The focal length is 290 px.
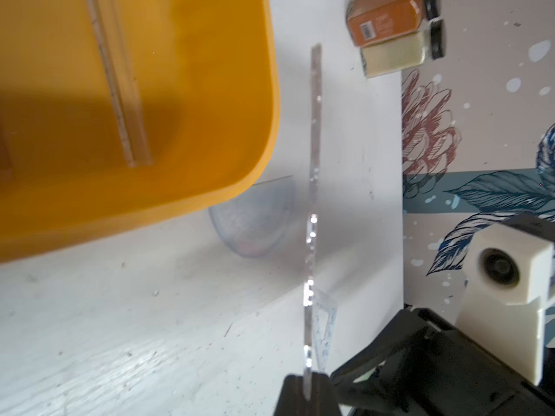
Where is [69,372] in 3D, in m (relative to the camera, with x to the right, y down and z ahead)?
(-0.096, 0.072, 0.144)

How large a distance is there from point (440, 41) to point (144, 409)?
0.458 meters

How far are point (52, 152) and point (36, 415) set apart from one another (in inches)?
4.24

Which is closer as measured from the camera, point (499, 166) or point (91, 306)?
point (91, 306)

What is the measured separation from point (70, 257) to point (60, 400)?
6.1cm

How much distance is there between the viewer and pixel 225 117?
0.575 feet

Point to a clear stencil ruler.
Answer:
[312,168]

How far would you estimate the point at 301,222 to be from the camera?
0.978 ft

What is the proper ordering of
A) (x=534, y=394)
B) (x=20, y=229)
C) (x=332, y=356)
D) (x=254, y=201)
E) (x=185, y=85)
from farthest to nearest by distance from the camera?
1. (x=332, y=356)
2. (x=254, y=201)
3. (x=185, y=85)
4. (x=534, y=394)
5. (x=20, y=229)

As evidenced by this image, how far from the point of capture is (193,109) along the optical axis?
0.622ft

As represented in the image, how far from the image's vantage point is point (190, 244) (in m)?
0.196

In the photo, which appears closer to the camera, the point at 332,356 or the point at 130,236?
the point at 130,236

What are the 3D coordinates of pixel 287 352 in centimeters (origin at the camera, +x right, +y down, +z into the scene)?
(1.1, 13.1, 27.8)

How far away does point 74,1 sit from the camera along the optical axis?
0.147 m

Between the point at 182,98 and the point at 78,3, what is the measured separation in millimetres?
59

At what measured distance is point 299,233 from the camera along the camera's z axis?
0.296m

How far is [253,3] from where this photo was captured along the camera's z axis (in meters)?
0.155

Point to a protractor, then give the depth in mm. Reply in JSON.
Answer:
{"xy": [256, 217], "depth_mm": 245}

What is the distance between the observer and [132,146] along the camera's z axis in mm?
167
